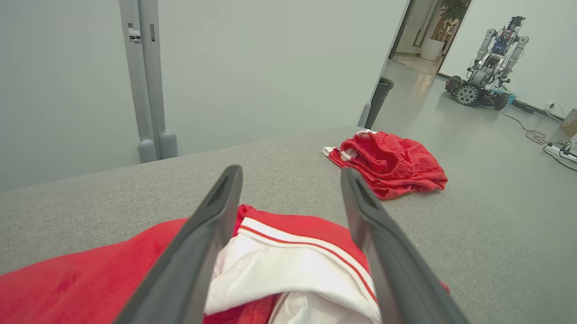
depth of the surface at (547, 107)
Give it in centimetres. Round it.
262 cm, roughly.
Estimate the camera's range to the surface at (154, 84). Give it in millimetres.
Roughly 542 mm.
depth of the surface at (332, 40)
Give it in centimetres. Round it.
Maybe 82 cm.
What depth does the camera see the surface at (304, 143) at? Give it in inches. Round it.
The camera is 19 in from the surface at (304, 143).
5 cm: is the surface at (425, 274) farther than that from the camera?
Yes.
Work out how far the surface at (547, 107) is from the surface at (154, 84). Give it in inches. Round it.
Estimated: 148 in.
